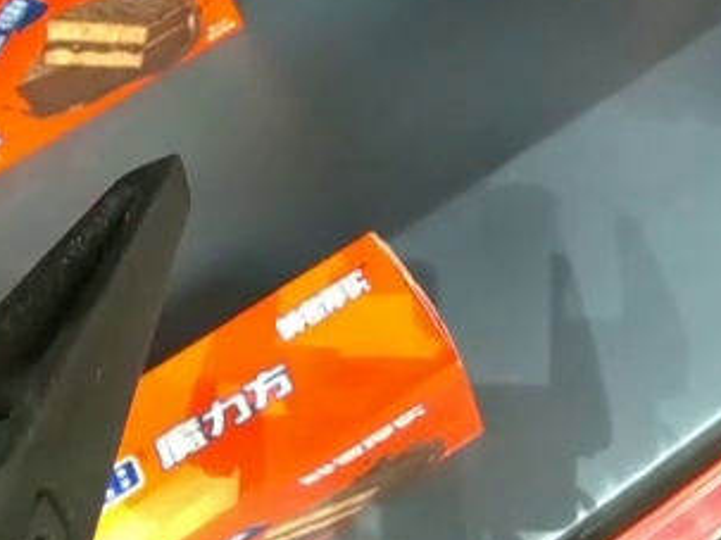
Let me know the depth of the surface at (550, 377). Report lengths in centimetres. 26.9 cm
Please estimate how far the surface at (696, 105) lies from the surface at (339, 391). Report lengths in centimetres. 20.2 cm
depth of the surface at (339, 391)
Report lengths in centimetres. 17.8 cm
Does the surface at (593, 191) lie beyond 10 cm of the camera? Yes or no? yes
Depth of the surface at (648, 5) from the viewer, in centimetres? 31.4 cm
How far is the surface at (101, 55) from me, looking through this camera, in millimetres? 321 mm
